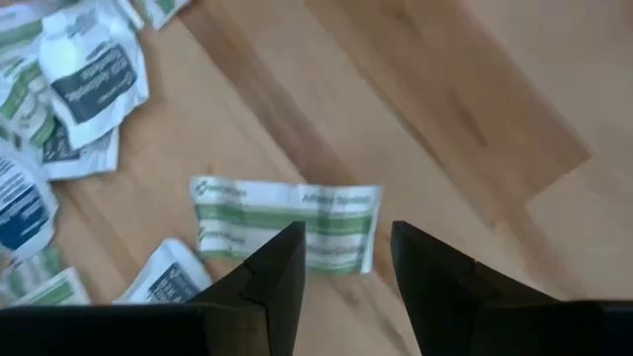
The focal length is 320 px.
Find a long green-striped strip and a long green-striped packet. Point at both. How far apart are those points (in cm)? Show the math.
Long green-striped strip: at (328, 223), depth ~ 12.9 cm
Long green-striped packet: at (244, 209), depth ~ 13.5 cm
Offset in the image plane ~ 3.6 cm
Depth offset = 13.5 - 12.9 = 0.6 cm
Distance = sqrt(offset in the image plane**2 + depth offset**2) = sqrt(3.6**2 + 0.6**2) = 3.6 cm
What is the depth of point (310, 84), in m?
0.13
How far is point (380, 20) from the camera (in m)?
0.12
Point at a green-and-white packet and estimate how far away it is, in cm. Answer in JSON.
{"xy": [62, 291], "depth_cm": 15.2}
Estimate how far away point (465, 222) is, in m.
0.12
